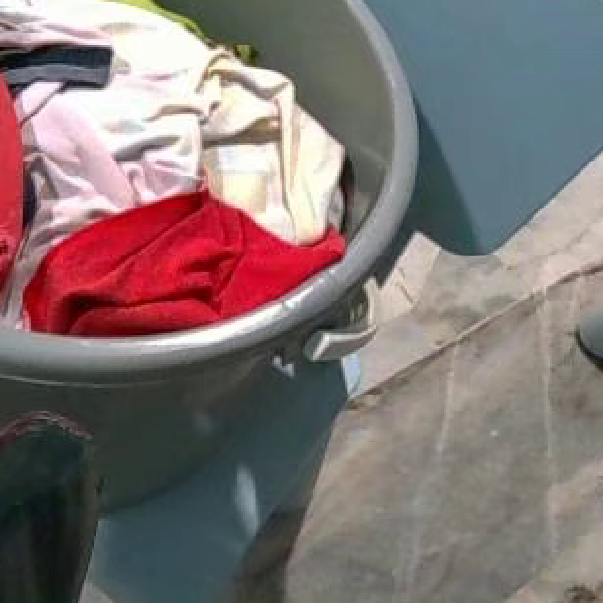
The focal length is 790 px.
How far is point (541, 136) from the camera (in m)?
0.472
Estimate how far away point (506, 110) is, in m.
0.474
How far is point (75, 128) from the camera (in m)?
0.363
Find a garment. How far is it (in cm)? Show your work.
Pixel: (183, 263)
Edge pixels: (27, 301), (278, 239)
Span in the image = √((278 - 27)² + (301 - 239)²) = 259 px
True span ≈ 11.8 cm
Depth = focal length × true span / span in the image = 790 × 11.8 / 259 = 36.0 cm
